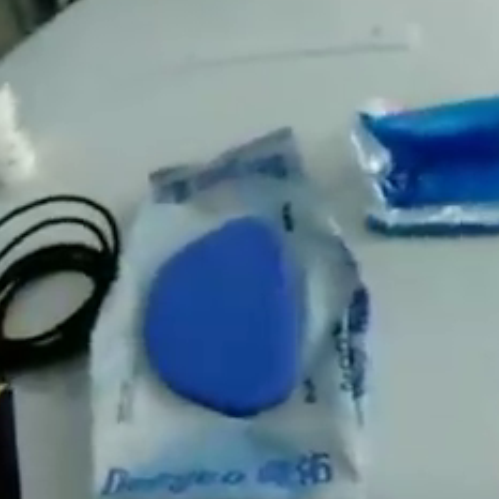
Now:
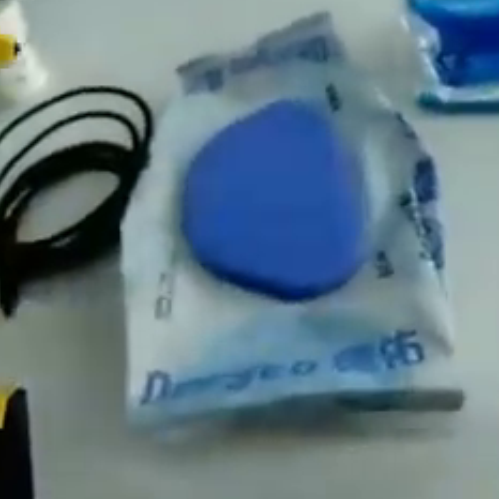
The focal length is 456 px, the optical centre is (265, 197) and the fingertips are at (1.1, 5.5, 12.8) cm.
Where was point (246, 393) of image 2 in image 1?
[185, 495]
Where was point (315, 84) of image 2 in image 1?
[273, 202]
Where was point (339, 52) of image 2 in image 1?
[298, 168]
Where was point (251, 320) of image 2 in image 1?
[196, 429]
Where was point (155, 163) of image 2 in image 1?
[123, 276]
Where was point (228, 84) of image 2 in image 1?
[193, 196]
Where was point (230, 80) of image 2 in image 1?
[195, 192]
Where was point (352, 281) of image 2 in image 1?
[283, 403]
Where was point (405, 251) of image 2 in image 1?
[329, 381]
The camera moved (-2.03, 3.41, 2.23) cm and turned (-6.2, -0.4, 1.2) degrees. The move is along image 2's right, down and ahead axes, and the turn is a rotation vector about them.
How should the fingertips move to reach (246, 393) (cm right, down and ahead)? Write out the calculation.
Match in image 1: (185, 495)
Lens distortion: too large to triangulate
Estimated depth ≈ 12.0 cm
Right of the camera ≈ -0.5 cm
Down from the camera ≈ 5.5 cm
Offset = (right, down, depth) − fingertips = (-0.5, 5.5, 12.0) − (1.1, 5.5, 12.8) = (-1.6, 0.0, -0.8) cm
Between the fingers? yes
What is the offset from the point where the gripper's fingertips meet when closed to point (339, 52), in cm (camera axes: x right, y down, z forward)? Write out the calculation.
Match in image 1: (298, 168)
Lens distortion: too large to triangulate
Estimated depth ≈ 23.8 cm
Right of the camera ≈ 4.0 cm
Down from the camera ≈ -8.0 cm
Offset = (right, down, depth) − fingertips = (4.0, -8.0, 23.8) − (1.1, 5.5, 12.8) = (2.9, -13.5, 11.0) cm
Between the fingers? no
